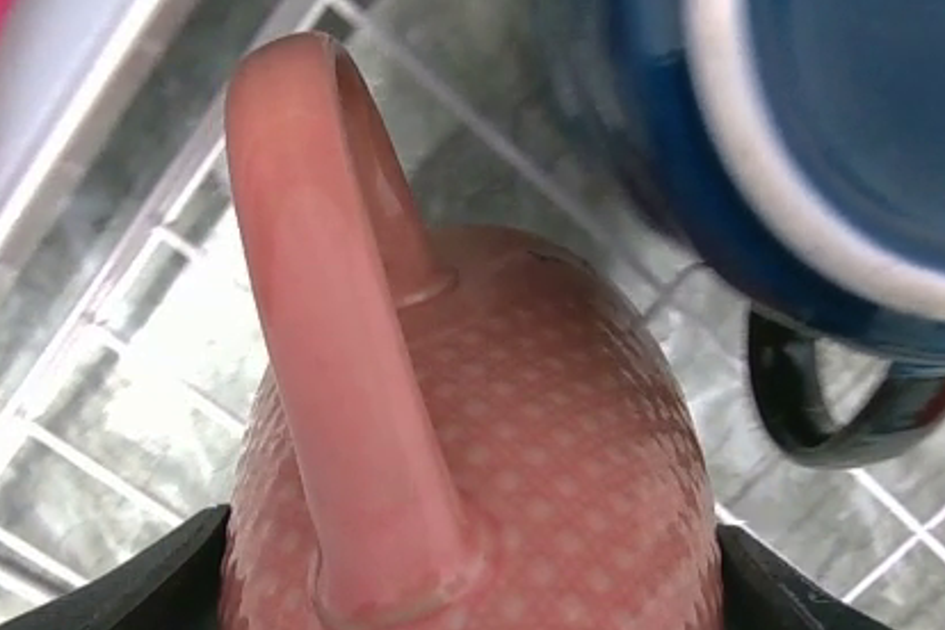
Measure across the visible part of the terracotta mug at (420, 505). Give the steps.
True span ≈ 6.3 cm
Edges: (233, 505), (711, 505)
Span in the image = 711 − 233 = 478 px
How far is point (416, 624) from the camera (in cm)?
8.7
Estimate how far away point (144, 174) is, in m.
0.21
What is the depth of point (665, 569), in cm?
10.1
